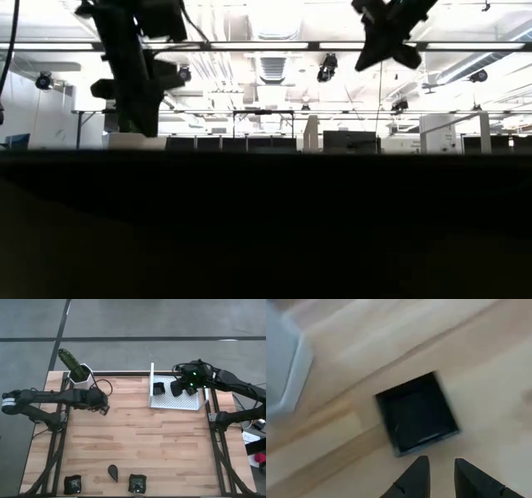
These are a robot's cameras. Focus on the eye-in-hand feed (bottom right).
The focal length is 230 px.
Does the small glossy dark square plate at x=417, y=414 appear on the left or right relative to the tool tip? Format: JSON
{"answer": "left"}

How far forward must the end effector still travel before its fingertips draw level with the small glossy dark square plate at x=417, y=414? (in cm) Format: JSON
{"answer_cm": 10.4}

